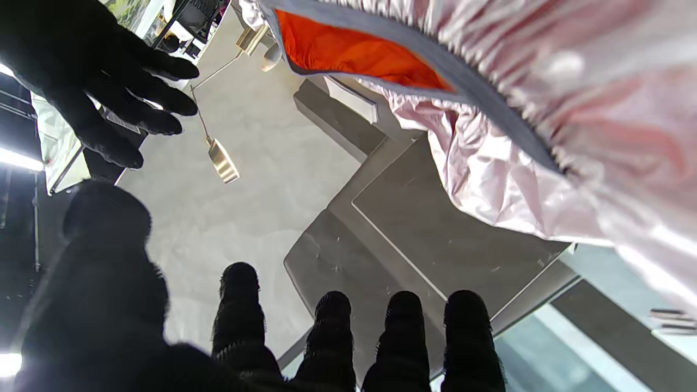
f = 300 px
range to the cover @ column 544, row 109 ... 9.6 cm
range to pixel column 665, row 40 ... 7.3 cm
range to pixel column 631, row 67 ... 7.9 cm
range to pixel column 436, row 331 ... 49.8 cm
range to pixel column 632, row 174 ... 8.4 cm
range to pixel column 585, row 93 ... 8.7 cm
